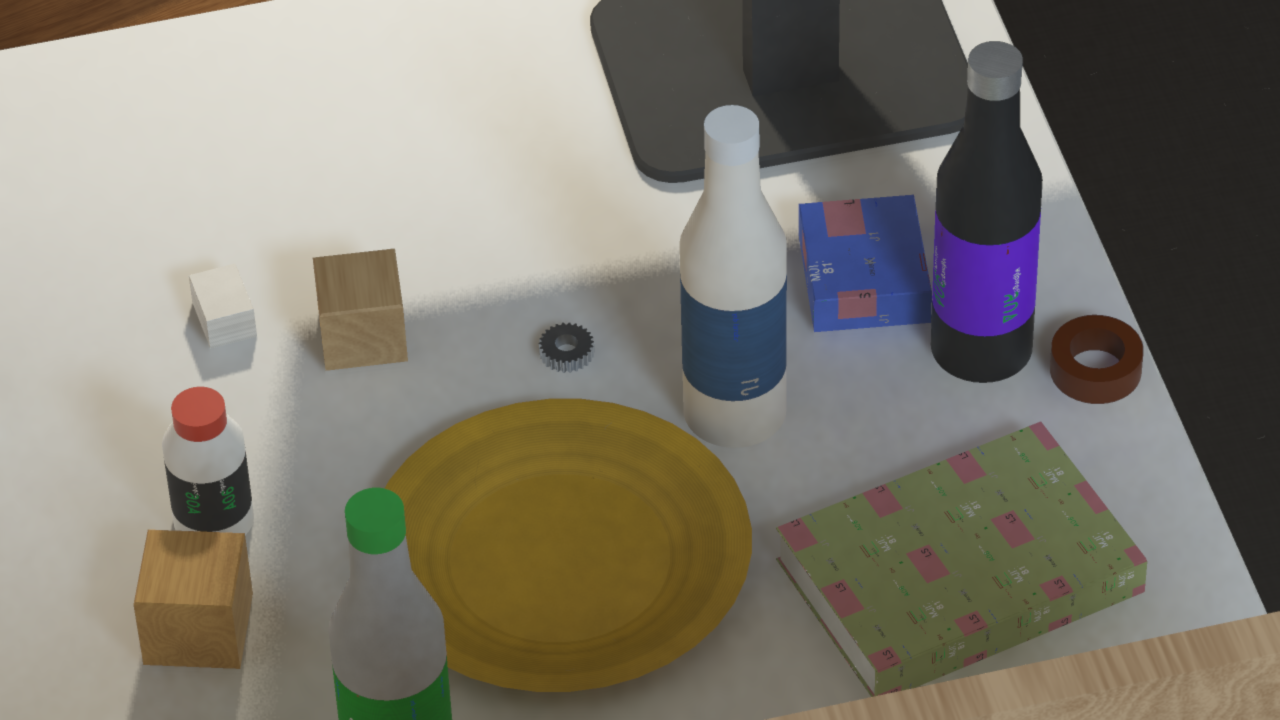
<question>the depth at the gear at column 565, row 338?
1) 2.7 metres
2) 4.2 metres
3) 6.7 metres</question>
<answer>1)</answer>
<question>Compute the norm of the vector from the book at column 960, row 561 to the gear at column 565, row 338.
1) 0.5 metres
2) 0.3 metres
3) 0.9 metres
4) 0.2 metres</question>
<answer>2)</answer>
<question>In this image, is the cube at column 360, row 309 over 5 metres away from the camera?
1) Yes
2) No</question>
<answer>2)</answer>
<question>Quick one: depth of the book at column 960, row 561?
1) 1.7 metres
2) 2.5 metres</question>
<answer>2)</answer>
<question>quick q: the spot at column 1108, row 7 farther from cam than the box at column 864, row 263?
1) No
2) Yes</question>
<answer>2)</answer>
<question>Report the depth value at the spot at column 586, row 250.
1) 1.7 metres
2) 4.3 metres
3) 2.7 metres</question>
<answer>3)</answer>
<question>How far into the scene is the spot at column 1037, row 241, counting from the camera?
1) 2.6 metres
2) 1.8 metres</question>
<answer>1)</answer>
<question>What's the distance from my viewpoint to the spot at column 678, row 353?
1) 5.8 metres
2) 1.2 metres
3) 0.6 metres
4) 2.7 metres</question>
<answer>4)</answer>
